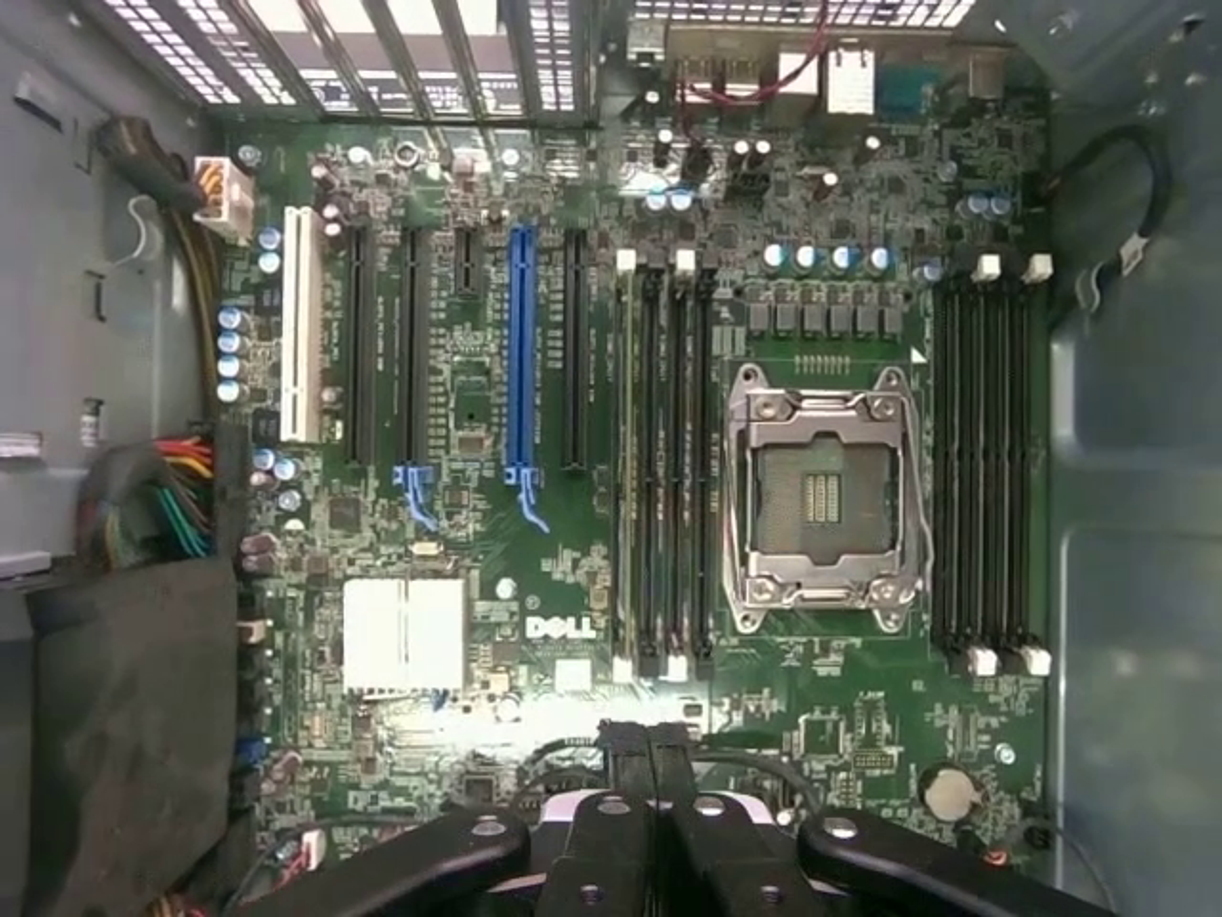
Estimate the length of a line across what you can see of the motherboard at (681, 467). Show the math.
Physical size ≈ 30.5 cm
Endpoints: (251, 469), (1043, 466)
Apparent size = sqrt((1043 - 251)^2 + (469 - 466)^2) = 792 px
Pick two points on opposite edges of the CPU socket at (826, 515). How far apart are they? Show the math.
Physical size ≈ 8.2 cm
Endpoints: (826, 392), (826, 608)
Apparent size = 608 - 392 = 216 px
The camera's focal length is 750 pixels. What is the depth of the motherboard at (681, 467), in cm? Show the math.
Depth = focal length * physical size / apparent size = 750 * 30.5 / 792 = 28.9 cm
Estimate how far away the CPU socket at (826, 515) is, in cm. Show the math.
Depth = focal length * physical size / apparent size = 750 * 8.2 / 216 = 28.5 cm
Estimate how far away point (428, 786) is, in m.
0.29
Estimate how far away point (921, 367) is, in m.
0.29
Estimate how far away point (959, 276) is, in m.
0.28
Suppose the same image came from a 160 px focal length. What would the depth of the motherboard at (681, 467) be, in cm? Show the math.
Depth = focal length * physical size / apparent size = 160 * 30.5 / 792 = 6.2 cm
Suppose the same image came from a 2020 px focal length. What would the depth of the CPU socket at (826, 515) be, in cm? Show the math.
Depth = focal length * physical size / apparent size = 2020 * 8.2 / 216 = 76.7 cm
